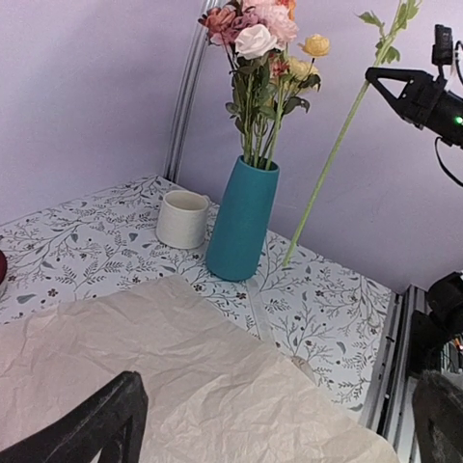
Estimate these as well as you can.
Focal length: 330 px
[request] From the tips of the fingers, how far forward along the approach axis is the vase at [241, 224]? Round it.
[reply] 42 cm
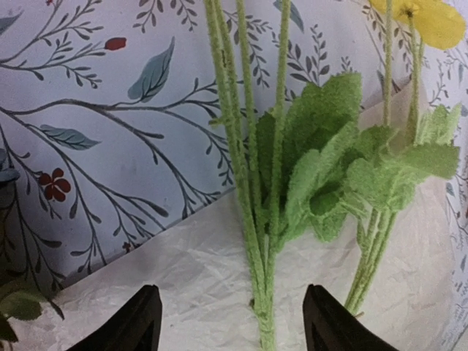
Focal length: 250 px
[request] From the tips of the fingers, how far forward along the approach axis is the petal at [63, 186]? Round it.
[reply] 2 cm
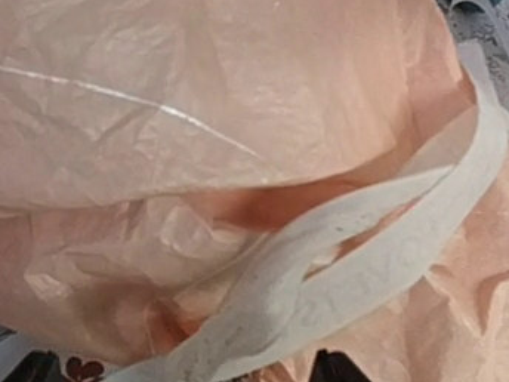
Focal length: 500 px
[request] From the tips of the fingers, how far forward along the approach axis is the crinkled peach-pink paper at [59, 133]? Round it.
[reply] 4 cm
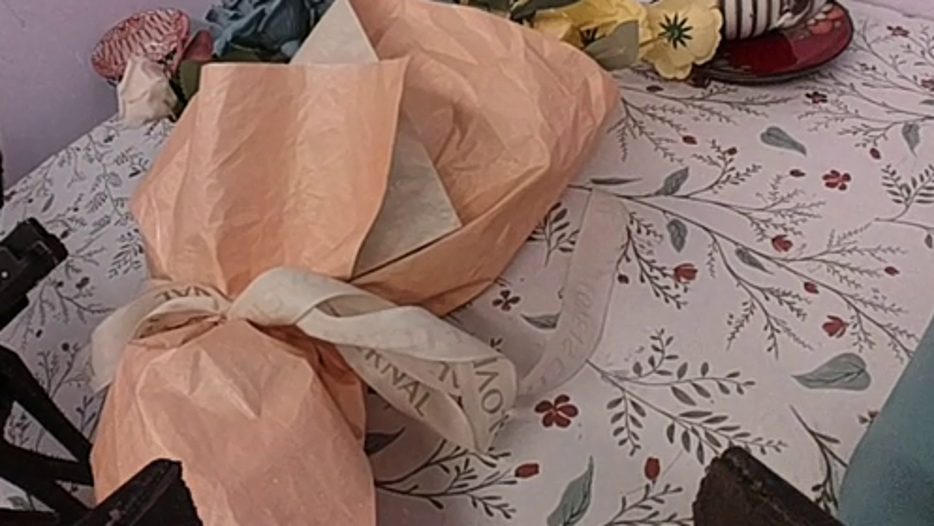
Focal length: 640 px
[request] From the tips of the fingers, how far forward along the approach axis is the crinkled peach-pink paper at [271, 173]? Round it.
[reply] 18 cm
